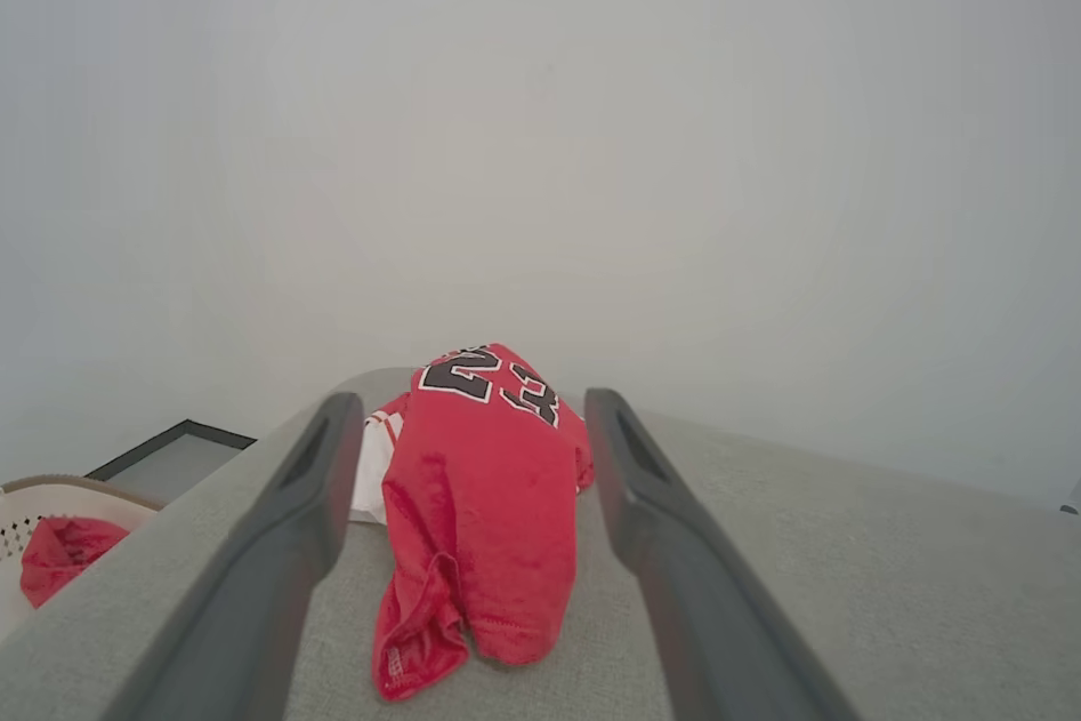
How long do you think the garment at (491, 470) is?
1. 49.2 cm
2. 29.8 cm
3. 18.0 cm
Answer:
3
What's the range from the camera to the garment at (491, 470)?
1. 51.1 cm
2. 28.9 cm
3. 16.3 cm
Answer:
2
